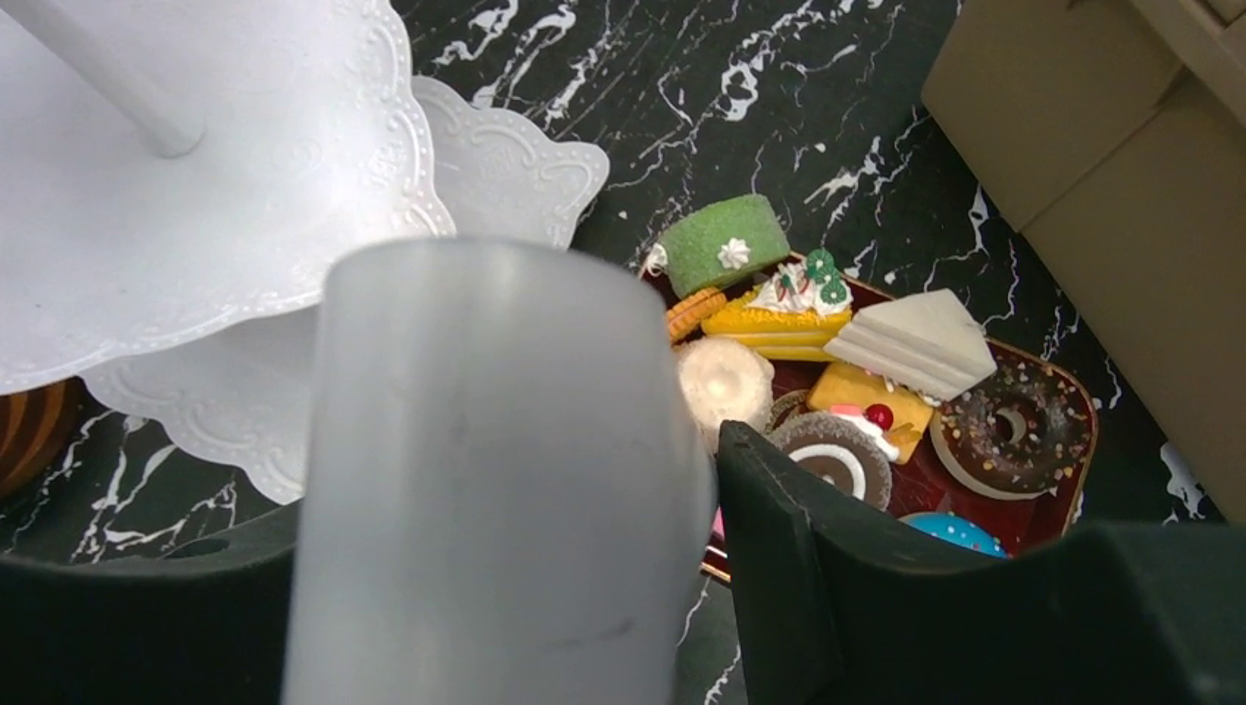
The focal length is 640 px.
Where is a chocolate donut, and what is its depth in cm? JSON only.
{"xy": [1014, 429], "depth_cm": 30.4}
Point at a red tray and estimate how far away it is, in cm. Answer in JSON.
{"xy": [1027, 522], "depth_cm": 31.2}
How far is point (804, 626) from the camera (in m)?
0.076
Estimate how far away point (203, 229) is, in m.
0.231
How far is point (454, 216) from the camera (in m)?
0.374
